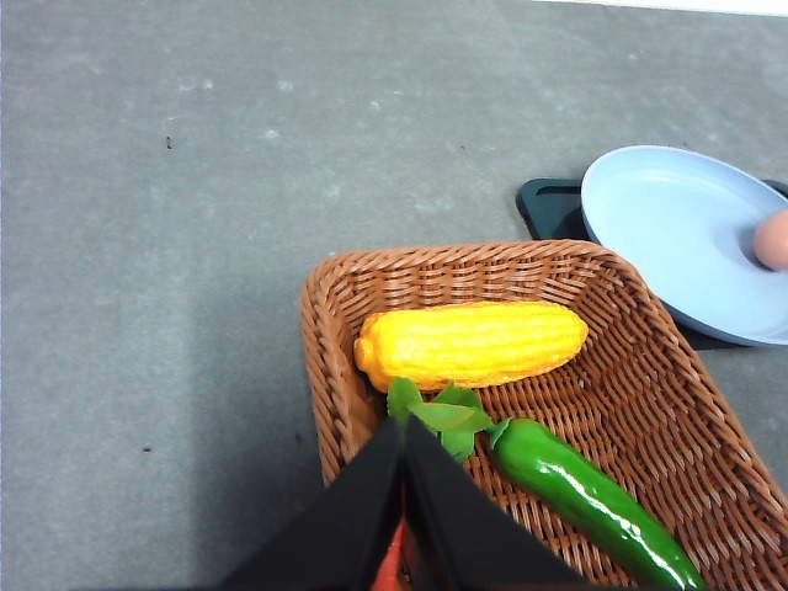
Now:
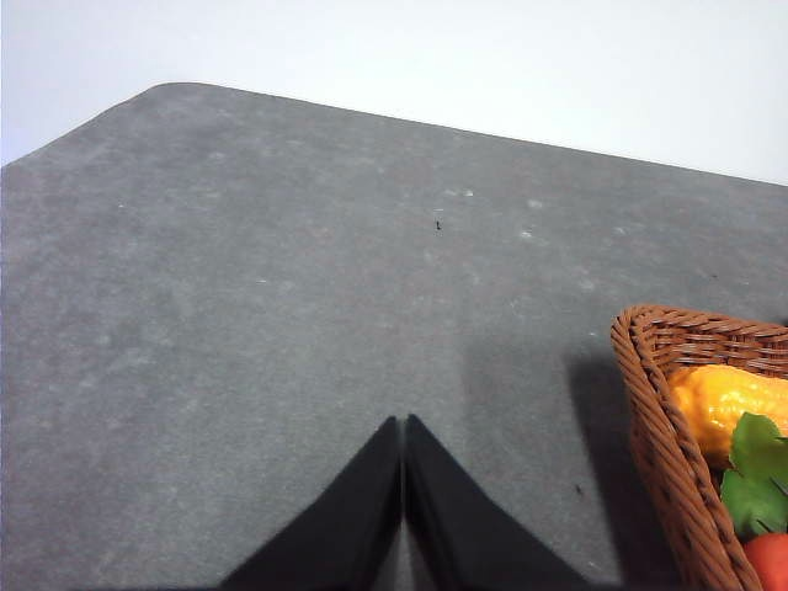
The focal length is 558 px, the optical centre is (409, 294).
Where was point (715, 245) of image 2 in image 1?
[471, 104]
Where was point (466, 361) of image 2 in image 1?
[195, 324]
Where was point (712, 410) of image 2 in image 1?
[386, 360]
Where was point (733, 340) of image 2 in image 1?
[425, 270]
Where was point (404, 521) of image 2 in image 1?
on the gripper
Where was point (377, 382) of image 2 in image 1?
[95, 378]
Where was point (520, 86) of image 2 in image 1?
out of view
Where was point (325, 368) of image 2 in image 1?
[35, 377]
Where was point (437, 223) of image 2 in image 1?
[167, 139]
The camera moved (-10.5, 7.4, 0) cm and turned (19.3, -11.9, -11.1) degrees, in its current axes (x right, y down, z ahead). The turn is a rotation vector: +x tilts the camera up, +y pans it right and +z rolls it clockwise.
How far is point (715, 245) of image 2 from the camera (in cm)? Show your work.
Same point in image 1: (471, 104)
Lens distortion: small
With the camera's turn undone = (471, 104) rotated by (-19.3, 11.9, 11.1) degrees = (605, 321)
Parallax in x = 605 - 715 = -110 px
Pixels from centre = 605 - 409 = 196 px
Depth = (focal length × move right - pixels from centre × move ahead) / parallax = (558 × (-10.5) - 196 × 0) / (-110) = (-5859 - 0) / (-110) = -5859 / (-110) = 53.3 cm
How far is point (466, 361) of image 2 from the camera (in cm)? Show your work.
Same point in image 1: (195, 324)
Lens distortion: small
With the camera's turn undone = (195, 324) rotated by (-19.3, 11.9, 11.1) degrees = (291, 483)
Parallax in x = 291 - 466 = -175 px
Pixels from centre = 291 - 409 = -118 px
Depth = (focal length × move right - pixels from centre × move ahead) / parallax = (558 × (-10.5) - (-118) × 0) / (-175) = (-5859 - 0) / (-175) = -5859 / (-175) = 33.5 cm
